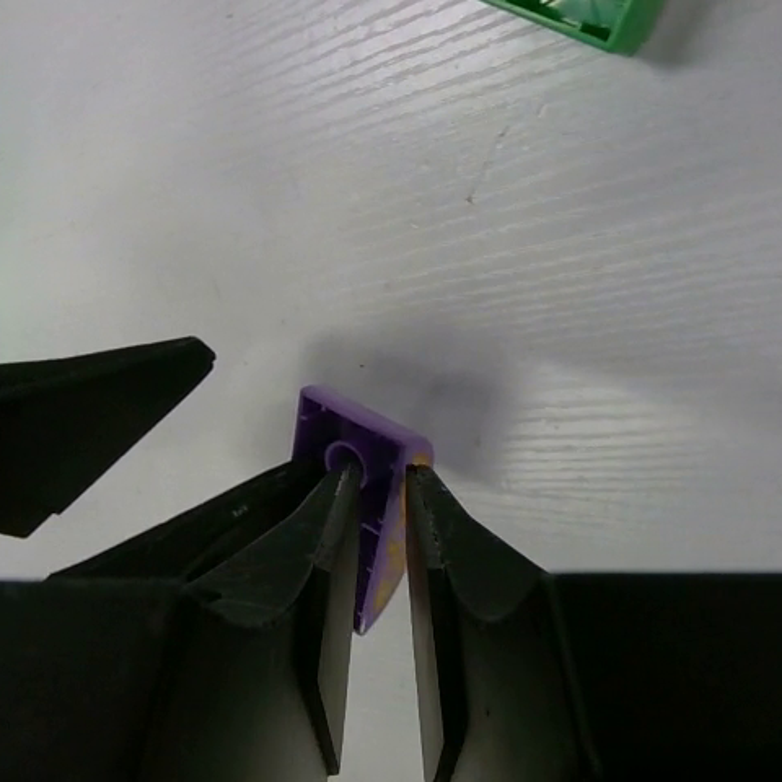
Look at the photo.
* **forward gap from the jaw tips along the gripper's axis to the purple lego:** 1.5 cm
